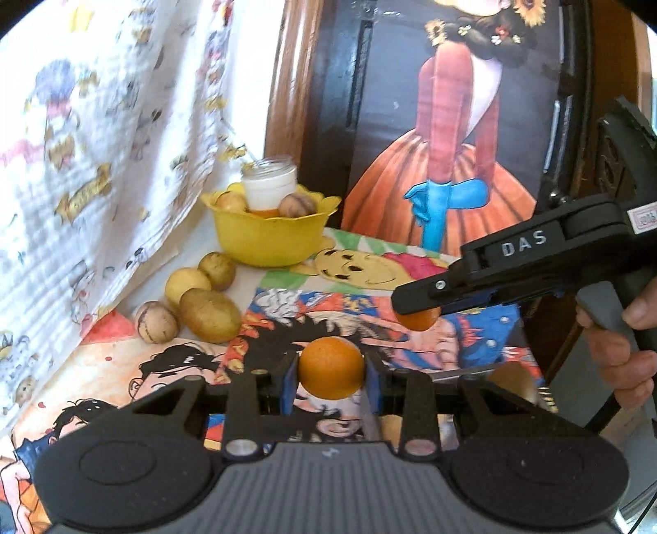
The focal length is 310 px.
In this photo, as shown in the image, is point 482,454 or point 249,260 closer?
point 482,454

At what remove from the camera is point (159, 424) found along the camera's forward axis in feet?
0.197

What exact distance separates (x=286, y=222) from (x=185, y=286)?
0.153 m

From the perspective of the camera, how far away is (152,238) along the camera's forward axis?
305 mm

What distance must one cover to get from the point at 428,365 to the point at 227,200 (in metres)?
0.352

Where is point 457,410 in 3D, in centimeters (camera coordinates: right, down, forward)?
(4.2, 4.3, 9.0)

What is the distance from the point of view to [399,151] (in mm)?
727

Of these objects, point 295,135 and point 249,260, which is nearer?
point 249,260

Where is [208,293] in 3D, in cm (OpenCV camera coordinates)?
(-12.3, 0.9, 28.8)

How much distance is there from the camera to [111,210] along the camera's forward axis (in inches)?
8.43

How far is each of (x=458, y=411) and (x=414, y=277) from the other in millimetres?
430

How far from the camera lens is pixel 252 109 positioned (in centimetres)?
49.7

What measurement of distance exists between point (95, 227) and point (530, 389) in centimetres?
41.7

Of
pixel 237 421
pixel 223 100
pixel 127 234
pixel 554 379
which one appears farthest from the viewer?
pixel 554 379

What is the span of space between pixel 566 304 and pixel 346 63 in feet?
3.041

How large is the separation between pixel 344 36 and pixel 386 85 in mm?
175

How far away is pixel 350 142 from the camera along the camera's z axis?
722 millimetres

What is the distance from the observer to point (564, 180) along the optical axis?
72.1 centimetres

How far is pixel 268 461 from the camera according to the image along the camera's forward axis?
0.053 metres

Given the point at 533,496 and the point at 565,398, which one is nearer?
the point at 533,496

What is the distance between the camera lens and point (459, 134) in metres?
0.692

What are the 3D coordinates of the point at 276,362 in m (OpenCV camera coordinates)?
(-0.053, 0.076, 0.290)

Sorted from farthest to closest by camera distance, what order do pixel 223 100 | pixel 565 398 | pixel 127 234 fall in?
pixel 565 398
pixel 223 100
pixel 127 234
